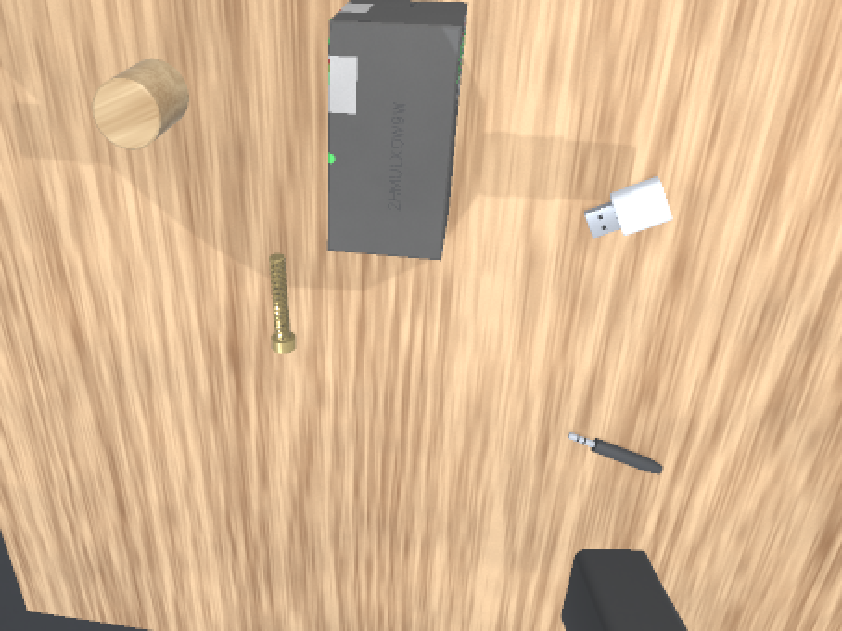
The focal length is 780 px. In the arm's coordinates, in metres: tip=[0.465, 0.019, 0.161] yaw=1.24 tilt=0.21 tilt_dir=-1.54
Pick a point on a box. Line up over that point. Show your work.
Box: at (392, 125)
Where the gripper would land: (397, 155)
Gap right in the picture ≈ -0.003 m
Gap up in the picture ≈ 0.012 m
Picture right, in the arm's axes = (cos(yaw), sin(yaw)) = (cos(1.24), sin(1.24)) = (0.325, 0.946)
Picture up, in the arm's axes = (-sin(yaw), cos(yaw)) = (-0.946, 0.325)
Move = gap right * picture right + gap up * picture up = -0.003 * (0.325, 0.946) + 0.012 * (-0.946, 0.325) = (-0.012, 0.001) m
New position = tip + move = (0.465, 0.019) + (-0.012, 0.001) = (0.453, 0.020) m
Length of the move = sqrt((-0.012)^2 + 0.001^2) = 0.012 m
Lined up already (within 0.02 m)? 0.012 < 0.02, so yes
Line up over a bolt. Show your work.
Bolt: at (280, 307)
Where the gripper would land: (397, 155)
Gap right in the picture ≈ -0.056 m
Gap up in the picture ≈ -0.095 m
Picture right, in the arm's axes = (cos(yaw), sin(yaw)) = (cos(1.24), sin(1.24)) = (0.325, 0.946)
Picture up, in the arm's axes = (-sin(yaw), cos(yaw)) = (-0.946, 0.325)
Move = gap right * picture right + gap up * picture up = -0.056 * (0.325, 0.946) + (-0.095) * (-0.946, 0.325) = (0.072, -0.084) m
New position = tip + move = (0.465, 0.019) + (0.072, -0.084) = (0.537, -0.065) m
Length of the move = sqrt(0.072^2 + (-0.084)^2) = 0.111 m
Lined up already (within 0.02 m)? 0.111 >= 0.02, so no
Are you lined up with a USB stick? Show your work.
USB stick: at (631, 210)
Where the gripper would land: (397, 155)
Gap right in the picture ≈ 0.095 m
Gap up in the picture ≈ -0.029 m
Picture right, in the arm's axes = (cos(yaw), sin(yaw)) = (cos(1.24), sin(1.24)) = (0.325, 0.946)
Picture up, in the arm's axes = (-sin(yaw), cos(yaw)) = (-0.946, 0.325)
Move = gap right * picture right + gap up * picture up = 0.095 * (0.325, 0.946) + (-0.029) * (-0.946, 0.325) = (0.058, 0.080) m
New position = tip + move = (0.465, 0.019) + (0.058, 0.080) = (0.523, 0.099) m
Length of the move = sqrt(0.058^2 + 0.080^2) = 0.099 m
Lined up (within 0.02 m)? 0.099 >= 0.02, so no
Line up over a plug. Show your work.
Plug: at (618, 453)
Where the gripper would land: (397, 155)
Gap right in the picture ≈ 0.117 m
Gap up in the picture ≈ -0.160 m
Picture right, in the arm's axes = (cos(yaw), sin(yaw)) = (cos(1.24), sin(1.24)) = (0.325, 0.946)
Picture up, in the arm's axes = (-sin(yaw), cos(yaw)) = (-0.946, 0.325)
Move = gap right * picture right + gap up * picture up = 0.117 * (0.325, 0.946) + (-0.160) * (-0.946, 0.325) = (0.189, 0.059) m
New position = tip + move = (0.465, 0.019) + (0.189, 0.059) = (0.654, 0.078) m
Length of the move = sqrt(0.189^2 + 0.059^2) = 0.198 m
Lined up already (within 0.02 m)? 0.198 >= 0.02, so no
